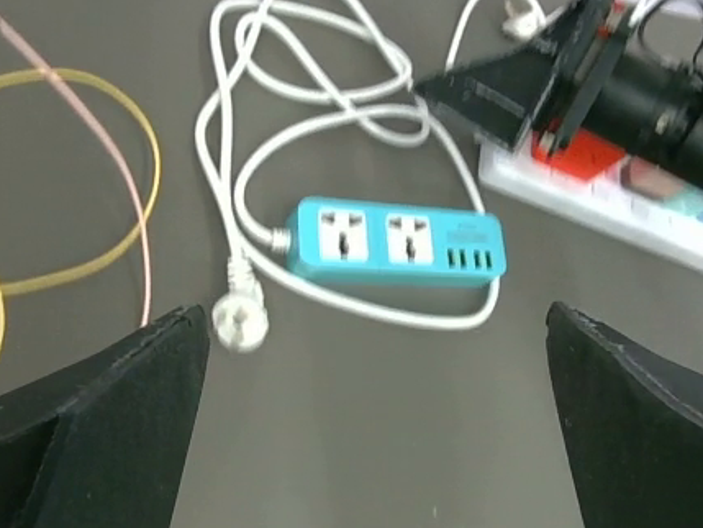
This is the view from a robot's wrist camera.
Is the teal strip @ (399, 246) less than 20 cm away from where the picture was taken?
no

what depth is the spot @ (625, 195) at
Use centimeters.
about 54.0 cm

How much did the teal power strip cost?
The photo can't show what the power strip cost.

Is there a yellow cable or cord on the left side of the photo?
Yes, there is.

Is the spot at pixel (484, 489) more distant from the camera than 80 cm?
no

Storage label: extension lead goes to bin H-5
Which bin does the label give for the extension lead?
The label gives bin H-5.

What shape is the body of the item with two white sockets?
It is a long rectangle with rounded corners.

Depth of the spot at pixel (351, 168) from the viewer, in centimeters?
about 48.6 cm

